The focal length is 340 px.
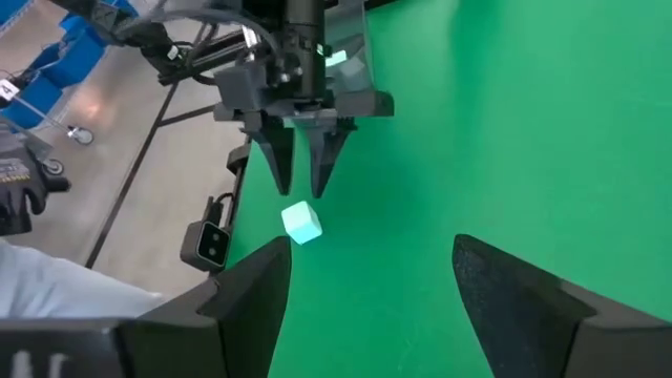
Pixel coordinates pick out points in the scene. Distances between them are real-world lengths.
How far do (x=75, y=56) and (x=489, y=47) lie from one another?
11.151 feet

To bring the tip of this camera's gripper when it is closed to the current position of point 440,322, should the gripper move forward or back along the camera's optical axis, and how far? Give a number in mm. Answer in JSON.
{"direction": "forward", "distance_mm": 169}

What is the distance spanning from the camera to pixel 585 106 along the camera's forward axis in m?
0.330

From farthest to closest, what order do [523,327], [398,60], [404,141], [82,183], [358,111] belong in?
[82,183] → [398,60] → [404,141] → [358,111] → [523,327]

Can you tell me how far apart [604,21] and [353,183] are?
333 millimetres

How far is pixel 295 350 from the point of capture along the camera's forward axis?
31.2cm

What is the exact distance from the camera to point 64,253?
202.6 cm

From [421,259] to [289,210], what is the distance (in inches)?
5.63

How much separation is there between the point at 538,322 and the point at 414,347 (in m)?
0.234

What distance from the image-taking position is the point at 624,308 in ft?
0.202

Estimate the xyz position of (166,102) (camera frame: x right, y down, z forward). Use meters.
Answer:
(-1.308, -0.675, 2.586)

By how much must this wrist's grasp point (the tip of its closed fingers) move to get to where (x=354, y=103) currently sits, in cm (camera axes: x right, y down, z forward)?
(0.3, -8.9, 16.4)

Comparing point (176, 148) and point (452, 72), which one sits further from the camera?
point (176, 148)

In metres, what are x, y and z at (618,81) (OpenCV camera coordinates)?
(0.276, -0.107, 0.331)

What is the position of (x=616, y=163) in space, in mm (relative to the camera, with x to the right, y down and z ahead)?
(241, -24, 290)

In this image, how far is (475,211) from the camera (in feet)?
1.039

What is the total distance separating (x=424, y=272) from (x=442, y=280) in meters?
0.017

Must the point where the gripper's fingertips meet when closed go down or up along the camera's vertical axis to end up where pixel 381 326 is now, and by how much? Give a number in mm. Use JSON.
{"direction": "down", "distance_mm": 99}

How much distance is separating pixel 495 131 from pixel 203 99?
237.0cm

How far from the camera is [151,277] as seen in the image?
5.347ft

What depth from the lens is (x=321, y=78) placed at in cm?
31.1

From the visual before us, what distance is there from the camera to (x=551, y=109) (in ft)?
1.123

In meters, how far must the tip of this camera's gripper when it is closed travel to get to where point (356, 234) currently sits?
0.245

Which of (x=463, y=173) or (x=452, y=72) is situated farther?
(x=452, y=72)

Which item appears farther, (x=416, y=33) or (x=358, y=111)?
(x=416, y=33)

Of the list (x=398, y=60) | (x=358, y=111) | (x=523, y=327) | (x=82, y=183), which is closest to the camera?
(x=523, y=327)

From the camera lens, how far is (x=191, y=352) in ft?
0.160
